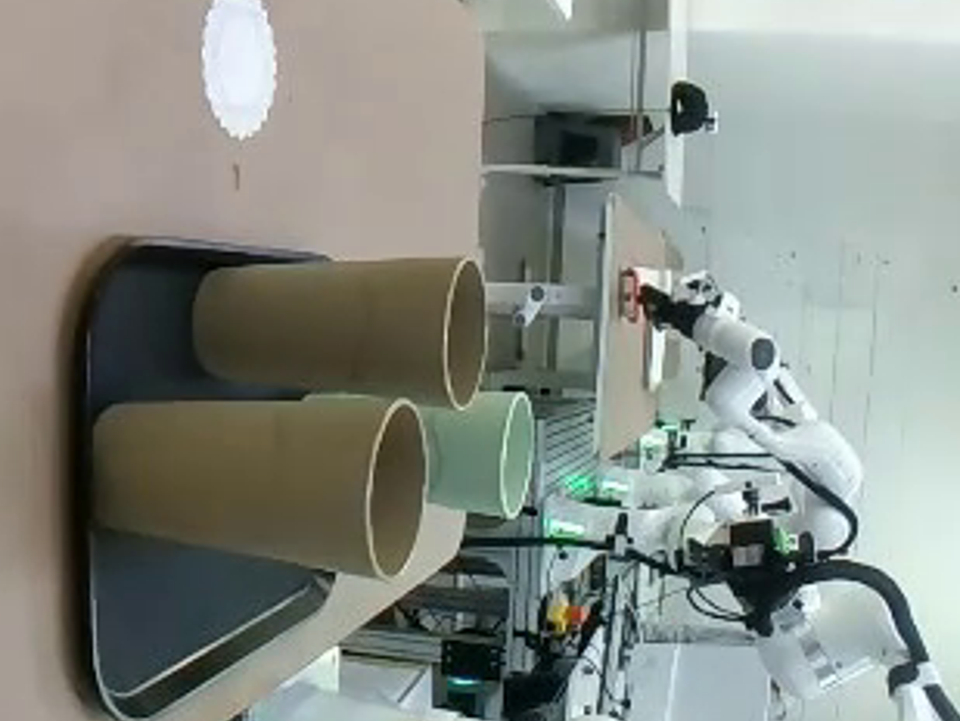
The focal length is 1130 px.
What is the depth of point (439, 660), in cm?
272.8
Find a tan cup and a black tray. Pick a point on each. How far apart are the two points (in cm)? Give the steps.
Tan cup: at (324, 327), depth ≈ 60.0 cm
Black tray: at (172, 616), depth ≈ 64.3 cm
Gap in the image plane ≈ 18.7 cm
Depth gap = 64.3 - 60.0 = 4.3 cm
Total distance = √(gap in the image plane² + depth gap²) = √(18.7² + 4.3²) = 19.2 cm
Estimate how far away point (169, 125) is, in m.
0.583
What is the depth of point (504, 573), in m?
2.562
